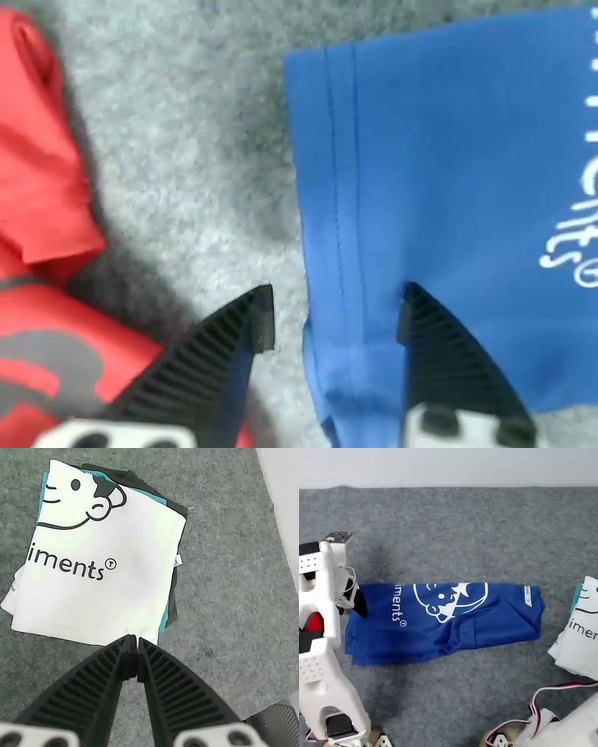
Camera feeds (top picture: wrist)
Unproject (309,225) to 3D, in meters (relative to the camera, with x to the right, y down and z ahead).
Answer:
(0.004, 0.000, 0.132)

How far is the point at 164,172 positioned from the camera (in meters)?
0.123

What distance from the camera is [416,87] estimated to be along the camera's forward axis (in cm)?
10.9

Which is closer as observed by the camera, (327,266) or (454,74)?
(454,74)

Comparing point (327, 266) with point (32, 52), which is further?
point (327, 266)

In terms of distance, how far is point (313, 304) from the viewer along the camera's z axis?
0.144 metres

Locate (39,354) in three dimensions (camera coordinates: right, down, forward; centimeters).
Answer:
(-7.0, 3.5, 11.5)

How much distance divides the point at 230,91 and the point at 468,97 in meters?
0.063

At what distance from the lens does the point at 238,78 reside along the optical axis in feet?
0.371

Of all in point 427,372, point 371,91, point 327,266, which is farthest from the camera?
point 327,266

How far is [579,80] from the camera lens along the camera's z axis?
0.111m

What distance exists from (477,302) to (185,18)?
12.0 centimetres

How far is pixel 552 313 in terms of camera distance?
140 mm

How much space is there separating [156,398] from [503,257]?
10.6cm

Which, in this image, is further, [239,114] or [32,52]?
[239,114]

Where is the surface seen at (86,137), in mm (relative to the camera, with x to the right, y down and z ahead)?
(-58, -24, 116)

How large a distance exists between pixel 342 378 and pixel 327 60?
106 millimetres

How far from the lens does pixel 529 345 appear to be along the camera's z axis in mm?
144

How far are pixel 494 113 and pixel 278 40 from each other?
0.060 m

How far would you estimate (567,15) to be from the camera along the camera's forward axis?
10.9 cm

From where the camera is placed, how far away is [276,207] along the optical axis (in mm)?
131

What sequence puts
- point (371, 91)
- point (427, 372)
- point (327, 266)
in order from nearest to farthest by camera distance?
point (427, 372) < point (371, 91) < point (327, 266)

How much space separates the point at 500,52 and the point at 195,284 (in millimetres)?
113
